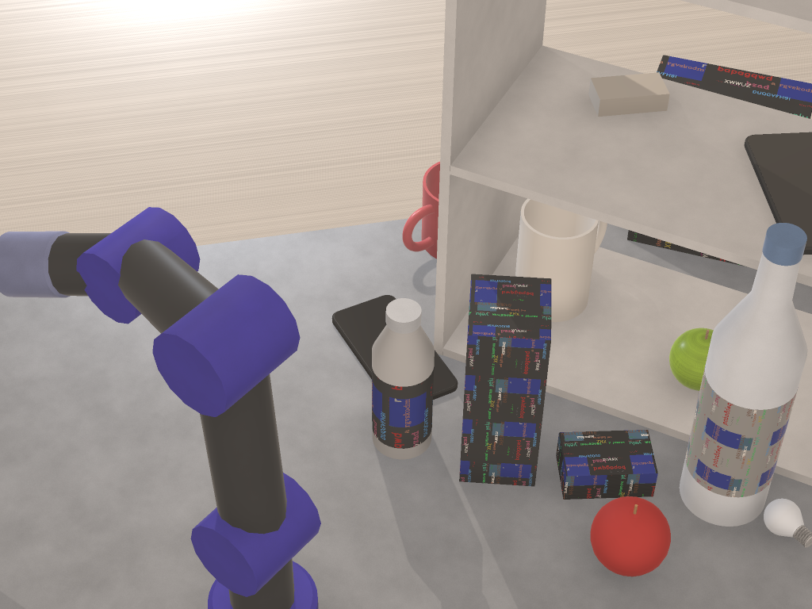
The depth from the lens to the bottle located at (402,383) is 1.3 m.
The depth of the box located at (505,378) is 1.2 m.
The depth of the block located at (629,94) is 1.3 m.
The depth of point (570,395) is 1.4 m.
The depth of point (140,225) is 1.2 m.
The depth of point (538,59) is 1.4 m.
